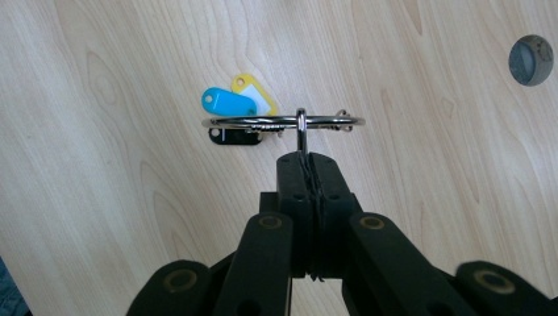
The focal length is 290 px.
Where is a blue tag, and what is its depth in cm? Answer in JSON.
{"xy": [224, 103], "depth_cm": 23.5}
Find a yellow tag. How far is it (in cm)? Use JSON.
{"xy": [245, 86], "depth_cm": 24.6}
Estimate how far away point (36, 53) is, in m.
0.222
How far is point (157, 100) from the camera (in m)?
0.237
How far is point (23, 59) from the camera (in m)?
0.221
